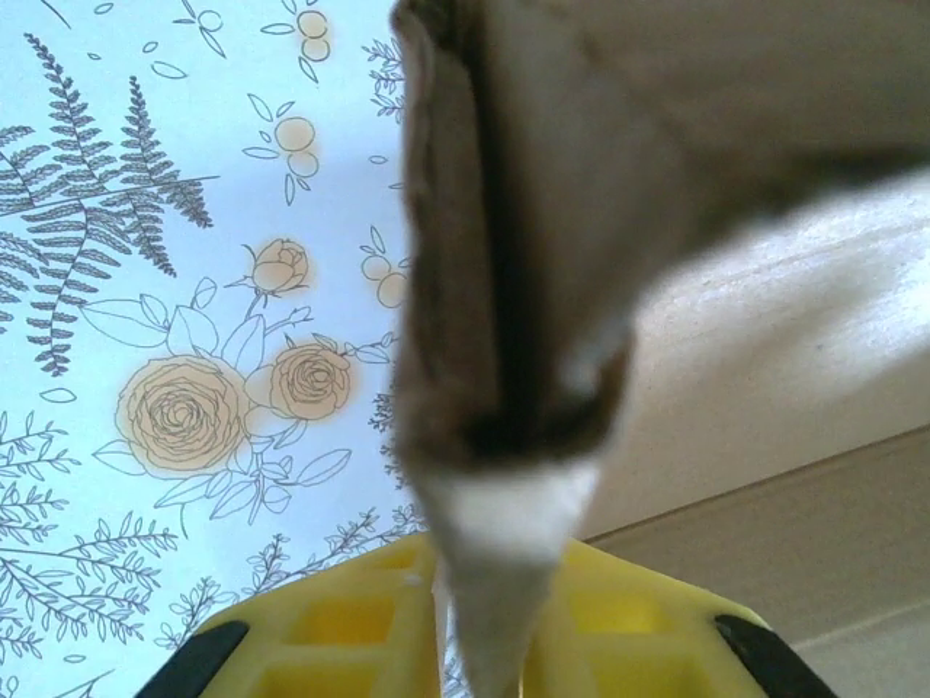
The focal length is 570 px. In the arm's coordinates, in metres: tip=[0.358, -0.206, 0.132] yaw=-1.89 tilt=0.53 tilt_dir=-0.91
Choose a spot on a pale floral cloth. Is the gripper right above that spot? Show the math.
Pale floral cloth: pixel (205, 265)
Going straight down, the gripper lands at: (380, 441)
Offset right in the picture: about -0.056 m
Offset up in the picture: about 0.061 m
Picture right, in the arm's axes = (cos(yaw), sin(yaw)) = (cos(-1.89), sin(-1.89)) = (-0.314, -0.949)
Picture up, in the arm's axes = (-sin(yaw), cos(yaw)) = (0.949, -0.314)
Move = offset right * picture right + offset up * picture up = -0.056 * (-0.314, -0.949) + 0.061 * (0.949, -0.314) = (0.075, 0.034) m
New position = tip + move = (0.358, -0.206) + (0.075, 0.034) = (0.433, -0.172) m
Length of the move = sqrt(0.075^2 + 0.034^2) = 0.082 m
Lined up (within 0.02 m)? 0.082 >= 0.02, so no
